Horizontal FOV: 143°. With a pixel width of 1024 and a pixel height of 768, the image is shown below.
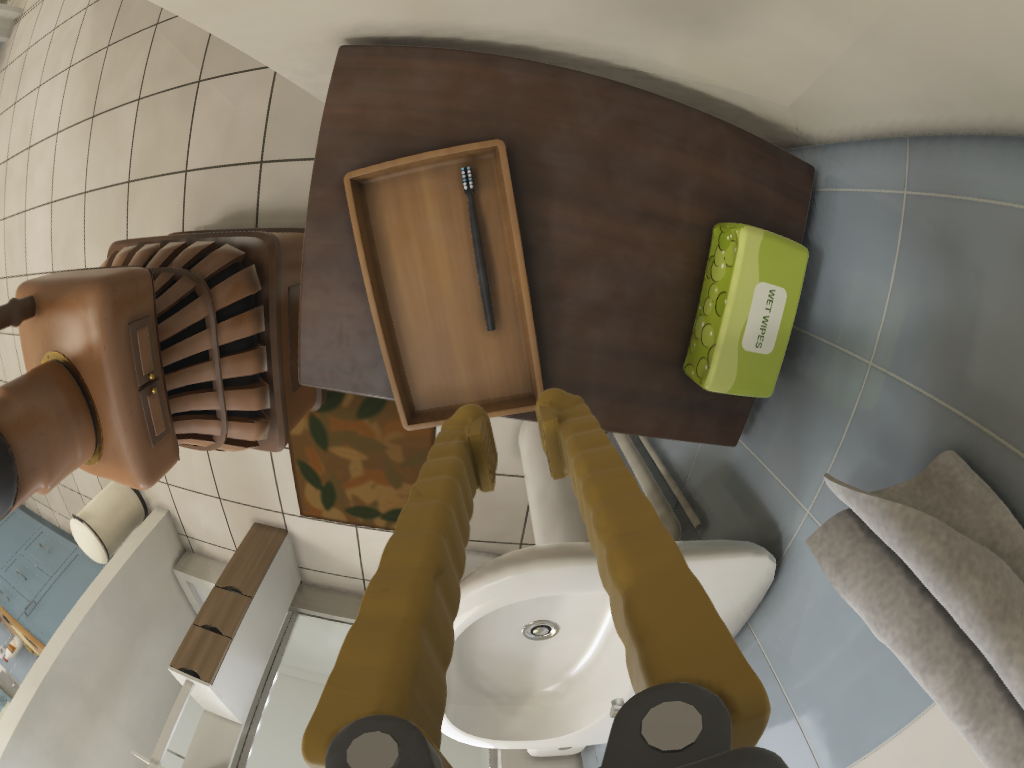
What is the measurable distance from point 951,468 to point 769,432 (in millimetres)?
322

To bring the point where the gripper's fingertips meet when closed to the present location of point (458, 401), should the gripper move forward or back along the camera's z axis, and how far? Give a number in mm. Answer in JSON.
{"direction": "forward", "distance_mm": 254}

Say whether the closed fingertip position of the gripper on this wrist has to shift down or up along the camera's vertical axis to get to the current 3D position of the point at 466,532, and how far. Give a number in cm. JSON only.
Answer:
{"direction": "down", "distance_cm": 2.9}

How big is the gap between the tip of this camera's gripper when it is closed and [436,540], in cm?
12.1

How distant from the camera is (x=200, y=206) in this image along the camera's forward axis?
3.027 feet

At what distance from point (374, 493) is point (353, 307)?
1.022 m

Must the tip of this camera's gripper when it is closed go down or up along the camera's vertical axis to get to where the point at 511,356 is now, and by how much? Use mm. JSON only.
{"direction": "up", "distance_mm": 60}

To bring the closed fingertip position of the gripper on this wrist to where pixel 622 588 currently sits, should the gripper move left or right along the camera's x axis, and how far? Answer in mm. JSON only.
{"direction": "right", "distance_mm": 22}

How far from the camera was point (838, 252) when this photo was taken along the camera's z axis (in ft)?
1.264

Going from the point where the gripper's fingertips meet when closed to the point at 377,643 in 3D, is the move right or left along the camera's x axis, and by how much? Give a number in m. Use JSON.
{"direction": "left", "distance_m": 0.031}

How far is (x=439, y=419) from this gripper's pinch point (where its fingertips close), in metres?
0.257

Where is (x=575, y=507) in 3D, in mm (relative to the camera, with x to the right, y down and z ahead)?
(132, 256, 819)

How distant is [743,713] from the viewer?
0.043 meters

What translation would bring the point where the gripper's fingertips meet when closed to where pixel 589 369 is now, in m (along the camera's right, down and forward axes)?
(0.090, -0.046, 0.253)

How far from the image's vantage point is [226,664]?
0.809 m

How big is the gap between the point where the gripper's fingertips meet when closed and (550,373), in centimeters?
25.9

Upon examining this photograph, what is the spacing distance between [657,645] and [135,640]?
2.087 metres

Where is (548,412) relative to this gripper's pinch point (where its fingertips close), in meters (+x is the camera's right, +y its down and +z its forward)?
(0.016, -0.014, -0.027)

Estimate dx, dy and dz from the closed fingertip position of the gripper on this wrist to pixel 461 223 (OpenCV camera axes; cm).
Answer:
(-5.6, -19.8, 17.8)

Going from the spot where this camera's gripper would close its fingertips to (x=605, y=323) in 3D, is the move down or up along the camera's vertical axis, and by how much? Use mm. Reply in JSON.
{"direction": "up", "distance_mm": 98}
